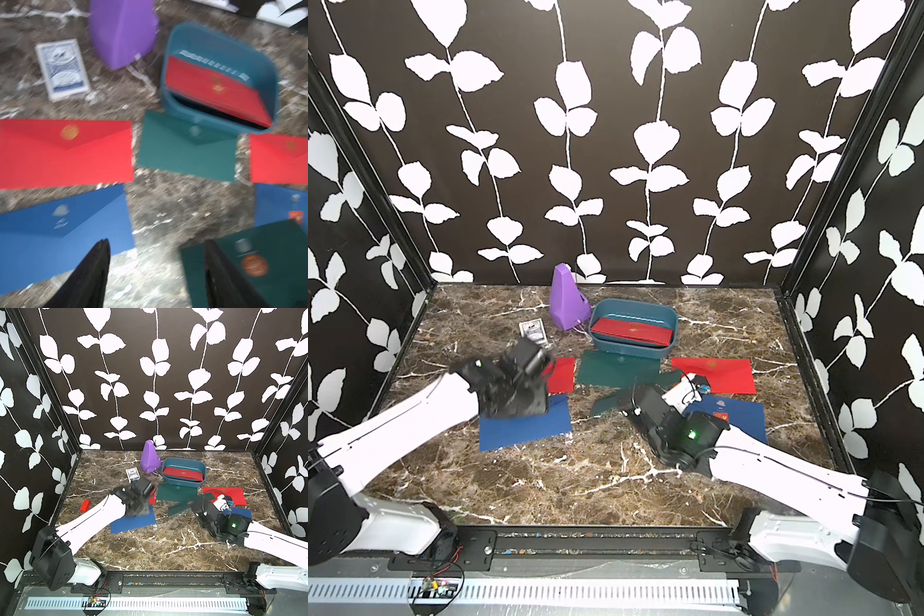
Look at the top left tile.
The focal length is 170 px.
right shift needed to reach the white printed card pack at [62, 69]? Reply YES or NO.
NO
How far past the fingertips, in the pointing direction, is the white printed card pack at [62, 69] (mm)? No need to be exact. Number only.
266
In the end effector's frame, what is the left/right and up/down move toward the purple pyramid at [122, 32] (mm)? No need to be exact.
left by 46; up by 119
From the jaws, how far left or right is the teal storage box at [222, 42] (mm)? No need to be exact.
right by 140
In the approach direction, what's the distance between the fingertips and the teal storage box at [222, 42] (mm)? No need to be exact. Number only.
333
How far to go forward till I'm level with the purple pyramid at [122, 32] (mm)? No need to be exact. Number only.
253
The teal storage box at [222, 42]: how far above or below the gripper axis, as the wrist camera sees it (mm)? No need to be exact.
up by 110
